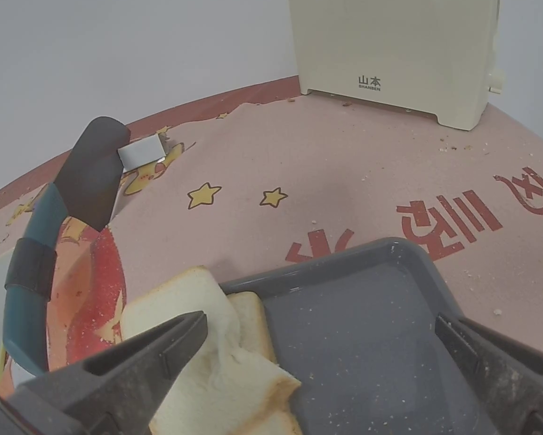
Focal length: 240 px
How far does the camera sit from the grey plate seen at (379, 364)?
91 mm
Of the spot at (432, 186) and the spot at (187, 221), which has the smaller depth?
The spot at (432, 186)
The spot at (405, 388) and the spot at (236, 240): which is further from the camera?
The spot at (236, 240)
